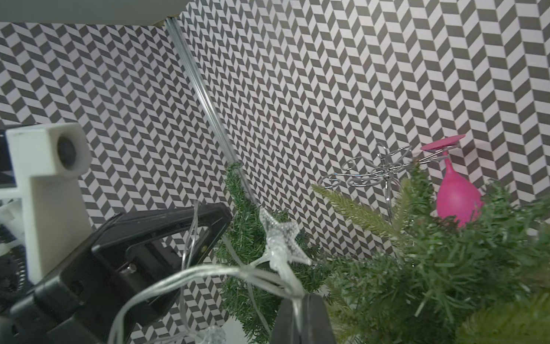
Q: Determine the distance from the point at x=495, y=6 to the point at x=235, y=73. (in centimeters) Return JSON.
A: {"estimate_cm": 63.8}
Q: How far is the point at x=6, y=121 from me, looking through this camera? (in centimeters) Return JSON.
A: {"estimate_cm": 57.1}
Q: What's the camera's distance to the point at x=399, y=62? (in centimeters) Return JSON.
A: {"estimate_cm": 50.9}
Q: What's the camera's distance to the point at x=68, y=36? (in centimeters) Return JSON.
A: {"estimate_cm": 65.7}
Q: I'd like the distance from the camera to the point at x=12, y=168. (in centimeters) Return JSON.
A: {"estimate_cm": 14.2}
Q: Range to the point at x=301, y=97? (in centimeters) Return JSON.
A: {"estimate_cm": 68.3}
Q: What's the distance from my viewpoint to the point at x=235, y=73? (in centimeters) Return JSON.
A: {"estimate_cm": 80.5}
